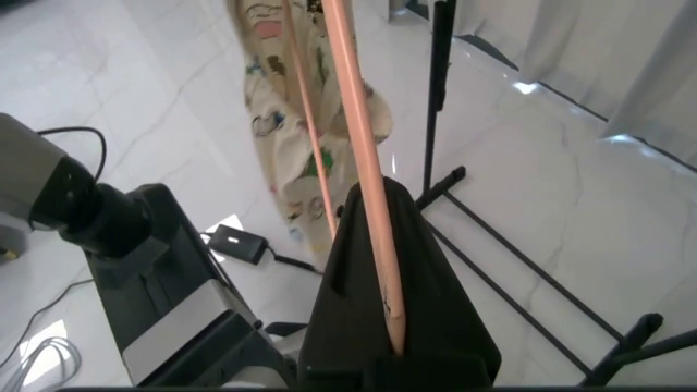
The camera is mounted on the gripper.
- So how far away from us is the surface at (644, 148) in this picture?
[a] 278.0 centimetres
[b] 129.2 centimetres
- b
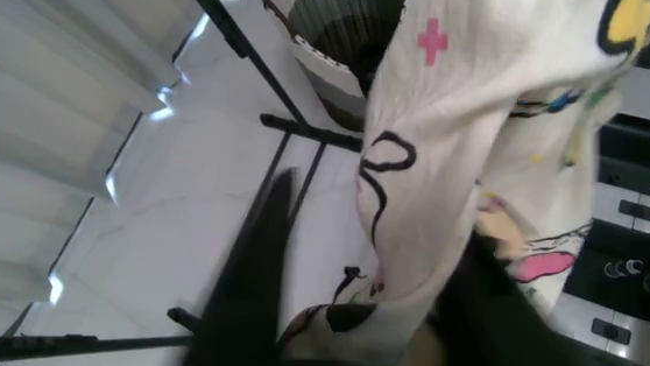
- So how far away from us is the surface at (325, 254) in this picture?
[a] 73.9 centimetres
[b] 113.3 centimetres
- b
